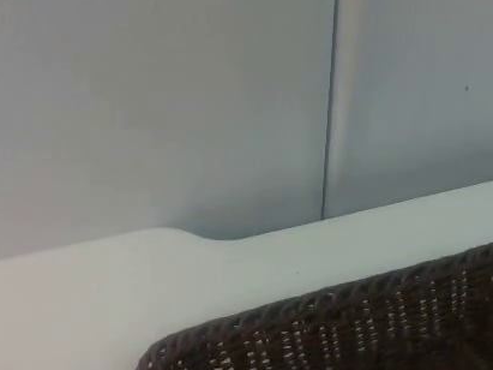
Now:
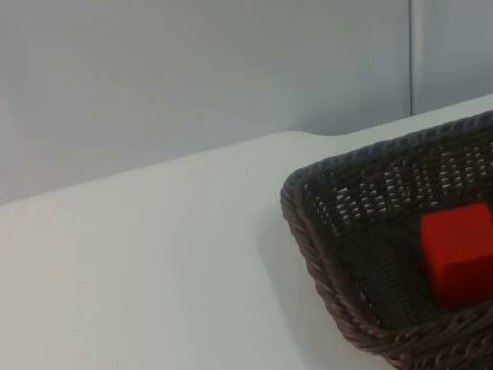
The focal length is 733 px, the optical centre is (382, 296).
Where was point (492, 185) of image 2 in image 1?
[417, 348]
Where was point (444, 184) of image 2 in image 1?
[357, 348]
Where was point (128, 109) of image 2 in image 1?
out of view
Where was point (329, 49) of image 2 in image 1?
[221, 141]
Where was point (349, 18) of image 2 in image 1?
[250, 108]
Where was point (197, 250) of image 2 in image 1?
out of view
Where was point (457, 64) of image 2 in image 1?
[384, 158]
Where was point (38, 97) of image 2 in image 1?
out of view
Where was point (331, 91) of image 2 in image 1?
[222, 186]
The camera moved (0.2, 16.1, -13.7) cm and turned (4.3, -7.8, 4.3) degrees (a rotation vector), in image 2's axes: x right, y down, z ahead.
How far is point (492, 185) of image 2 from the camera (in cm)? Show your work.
Same point in image 1: (417, 348)
Lens distortion: small
Without the rotation = (417, 348) rotated by (-4.3, 7.8, -4.3) degrees = (525, 398)
Disparity in y = 398 − 185 = 213 px
Pixels from centre = 398 − 296 = 102 px
Depth = (focal length × move down − pixels from centre × move ahead) ÷ disparity = (733 × 16.1 − 102 × (-13.7)) ÷ 213 = (11801.3 − (-1397.4)) ÷ 213 = 13198.7 ÷ 213 = 62.0 cm
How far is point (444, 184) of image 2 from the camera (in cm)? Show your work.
Same point in image 1: (357, 348)
Lens distortion: small
Without the rotation = (357, 348) rotated by (-4.3, 7.8, -4.3) degrees = (463, 402)
Disparity in y = 402 − 184 = 218 px
Pixels from centre = 402 − 296 = 106 px
Depth = (focal length × move down − pixels from centre × move ahead) ÷ disparity = (733 × 16.1 − 106 × (-13.7)) ÷ 218 = (11801.3 − (-1452.2)) ÷ 218 = 13253.5 ÷ 218 = 60.8 cm
